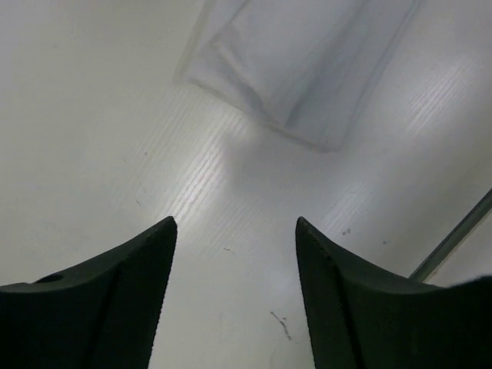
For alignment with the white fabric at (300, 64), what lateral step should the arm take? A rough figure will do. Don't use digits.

five centimetres right

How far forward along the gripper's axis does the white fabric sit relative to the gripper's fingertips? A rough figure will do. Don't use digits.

seventeen centimetres

